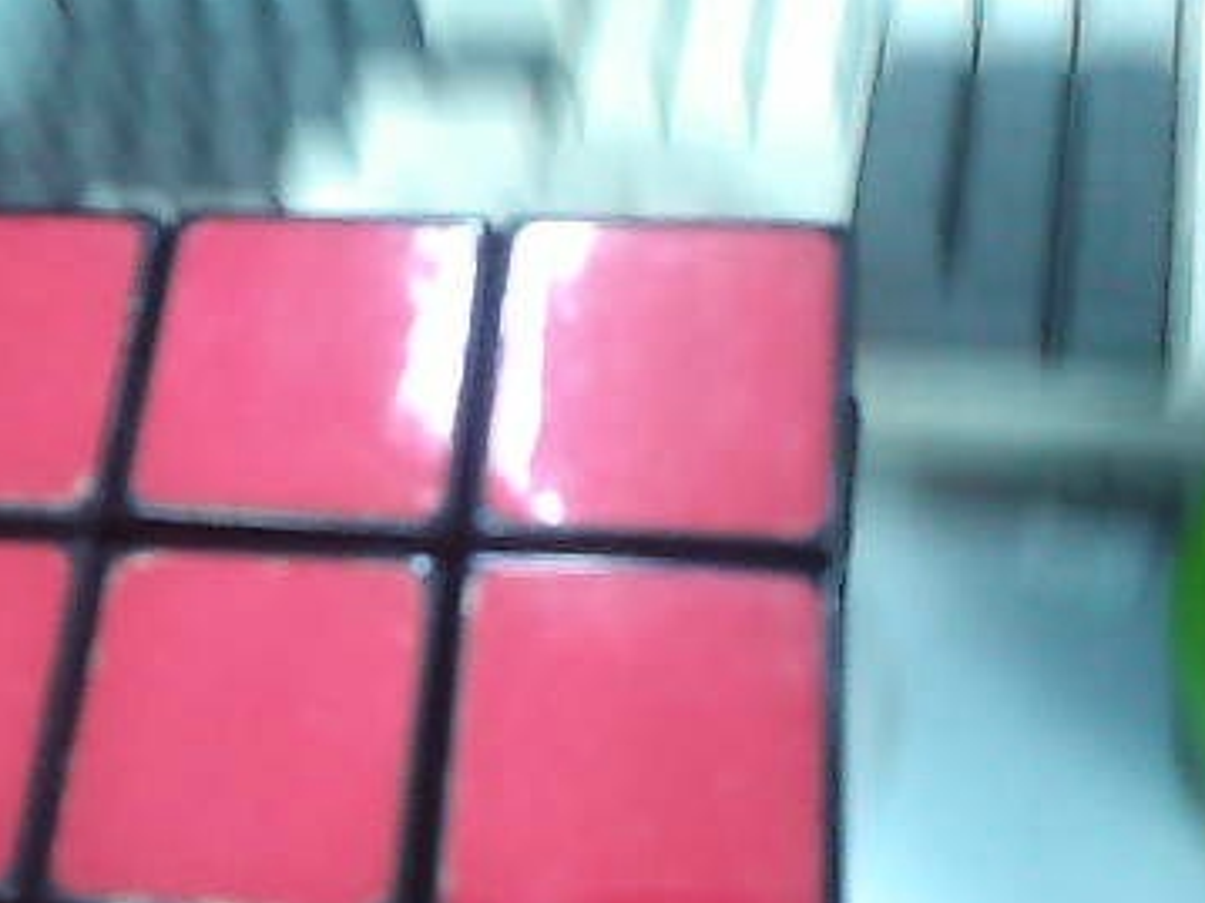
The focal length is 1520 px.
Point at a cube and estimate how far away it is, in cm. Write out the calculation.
Location: (639, 800)
Opposite edges: (455, 738), (823, 770)
Span in pixels = √((823 - 455)² + (770 - 738)²) = 369 px
Actual span ≈ 1.7 cm
Depth = focal length × actual span / span in pixels = 1520 × 1.7 / 369 = 7.0 cm
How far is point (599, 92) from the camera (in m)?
0.321
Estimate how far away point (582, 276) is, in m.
0.083
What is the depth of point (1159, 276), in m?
0.273
